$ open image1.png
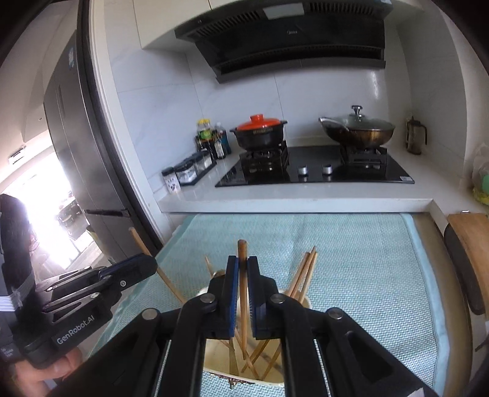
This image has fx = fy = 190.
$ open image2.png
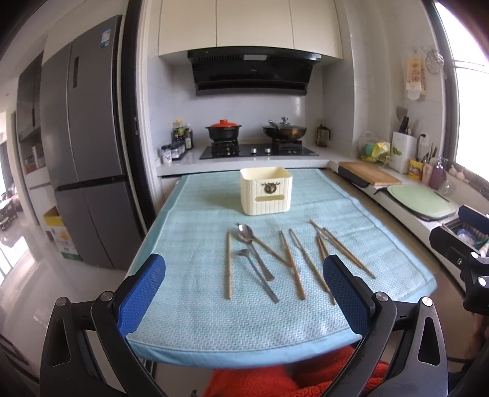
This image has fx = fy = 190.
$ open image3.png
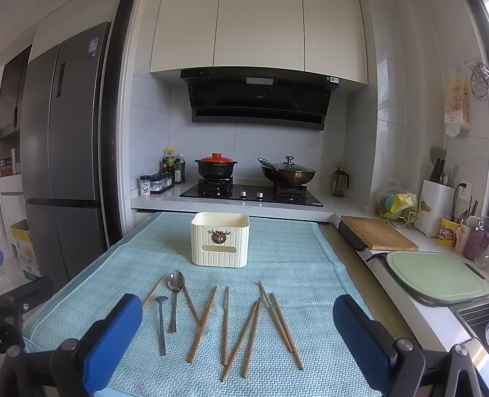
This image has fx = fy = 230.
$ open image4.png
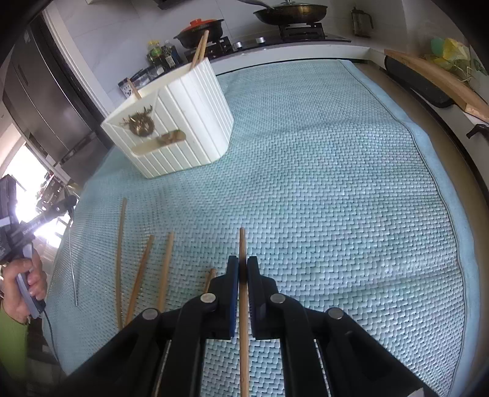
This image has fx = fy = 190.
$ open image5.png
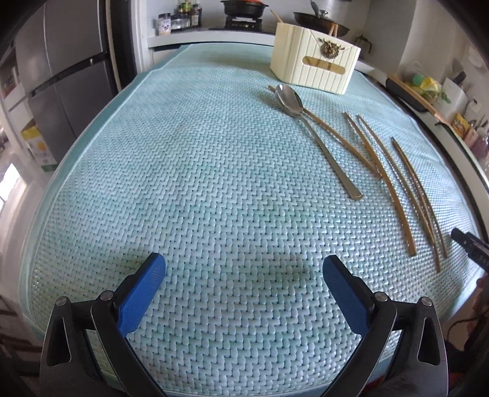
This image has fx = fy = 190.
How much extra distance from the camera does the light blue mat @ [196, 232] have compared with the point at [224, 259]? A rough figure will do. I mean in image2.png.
Approximately 10 cm.
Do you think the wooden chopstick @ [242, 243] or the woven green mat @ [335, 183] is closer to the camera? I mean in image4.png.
The wooden chopstick.
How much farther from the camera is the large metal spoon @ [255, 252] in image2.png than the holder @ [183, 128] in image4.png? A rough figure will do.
26 cm.
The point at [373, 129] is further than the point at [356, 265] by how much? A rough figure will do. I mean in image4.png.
Approximately 6 cm.
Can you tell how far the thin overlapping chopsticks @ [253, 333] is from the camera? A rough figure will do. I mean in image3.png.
Approximately 39 cm.
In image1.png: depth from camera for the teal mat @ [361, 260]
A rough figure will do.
Approximately 36 cm.
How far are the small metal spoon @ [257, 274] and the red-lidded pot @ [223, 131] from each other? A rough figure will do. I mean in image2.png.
Approximately 100 cm.
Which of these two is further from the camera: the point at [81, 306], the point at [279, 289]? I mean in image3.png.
The point at [279, 289].
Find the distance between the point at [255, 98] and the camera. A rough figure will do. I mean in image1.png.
Approximately 90 cm.
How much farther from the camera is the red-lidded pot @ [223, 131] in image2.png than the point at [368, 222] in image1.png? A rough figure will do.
73 cm.
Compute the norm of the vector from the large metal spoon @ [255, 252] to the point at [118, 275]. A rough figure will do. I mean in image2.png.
Approximately 141 cm.
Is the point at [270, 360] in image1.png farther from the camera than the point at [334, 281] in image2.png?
Yep.
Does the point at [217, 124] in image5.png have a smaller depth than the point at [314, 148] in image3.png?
Yep.
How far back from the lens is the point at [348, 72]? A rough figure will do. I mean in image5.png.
Approximately 27 cm.
